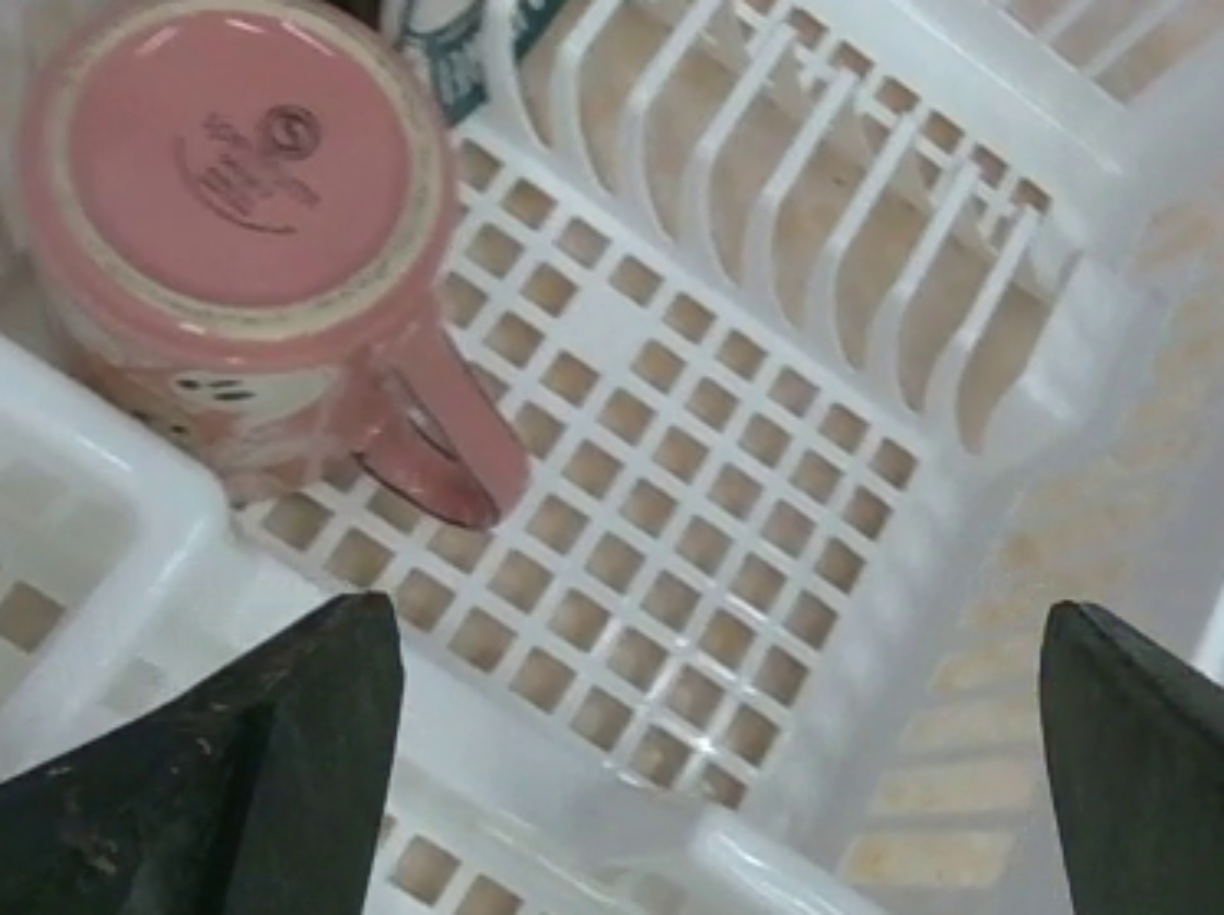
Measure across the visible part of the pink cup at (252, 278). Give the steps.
Actual span: about 7.8 cm
Edges: (62, 326), (451, 229)
Apparent span = sqrt((451 - 62)^2 + (326 - 229)^2) = 401 px
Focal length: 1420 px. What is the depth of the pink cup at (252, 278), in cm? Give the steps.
Distance = focal length * actual span / apparent span = 1420 * 7.8 / 401 = 27.6 cm
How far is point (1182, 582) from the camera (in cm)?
33.4
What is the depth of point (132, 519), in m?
0.278
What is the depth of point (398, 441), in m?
0.365
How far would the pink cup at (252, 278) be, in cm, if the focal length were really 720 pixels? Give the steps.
Distance = focal length * actual span / apparent span = 720 * 7.8 / 401 = 14.0 cm
